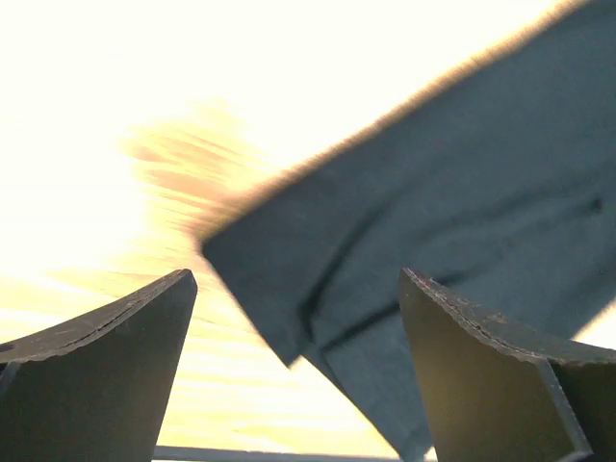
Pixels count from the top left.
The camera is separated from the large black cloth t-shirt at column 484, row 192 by 10.0 in.
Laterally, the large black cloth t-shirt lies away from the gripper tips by 4.9 in right.
